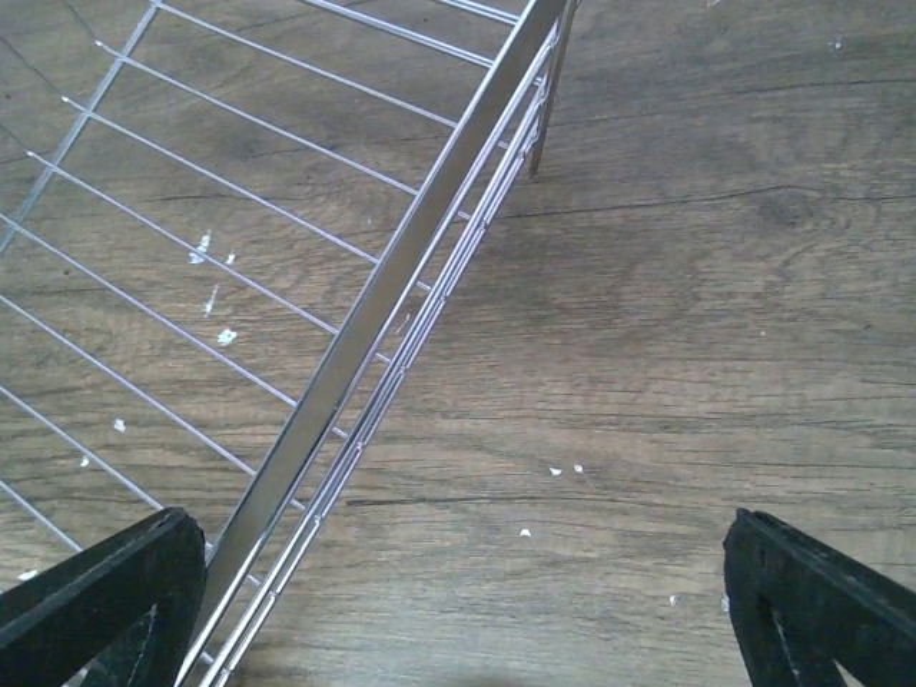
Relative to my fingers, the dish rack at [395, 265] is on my left.
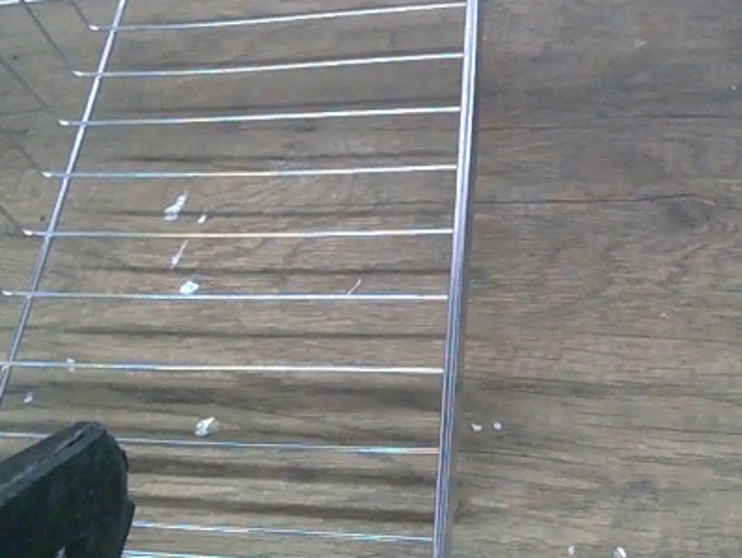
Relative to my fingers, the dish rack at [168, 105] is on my left.
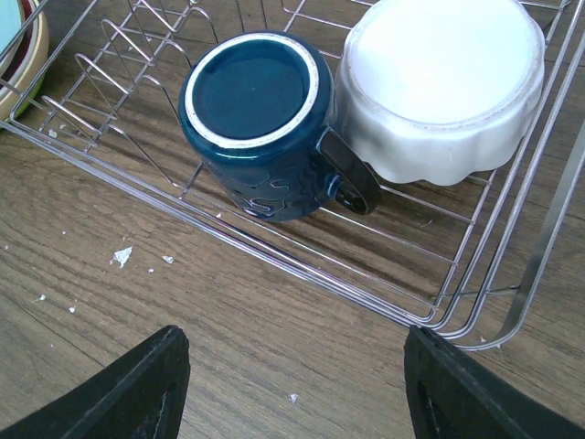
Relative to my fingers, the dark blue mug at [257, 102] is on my left.
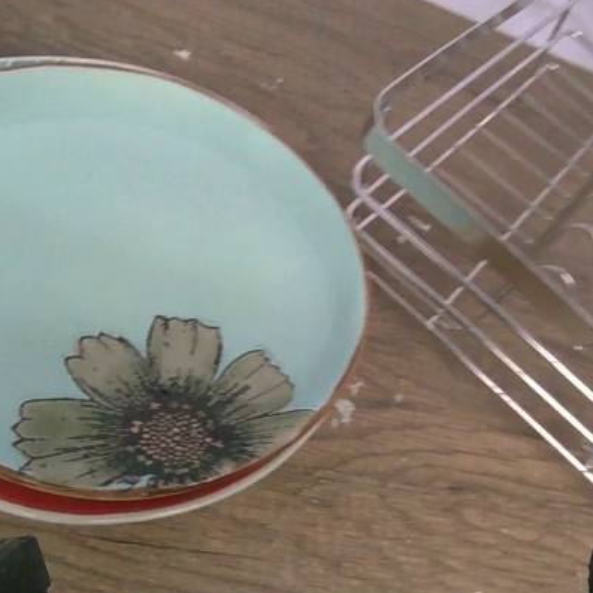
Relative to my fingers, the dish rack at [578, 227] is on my right.
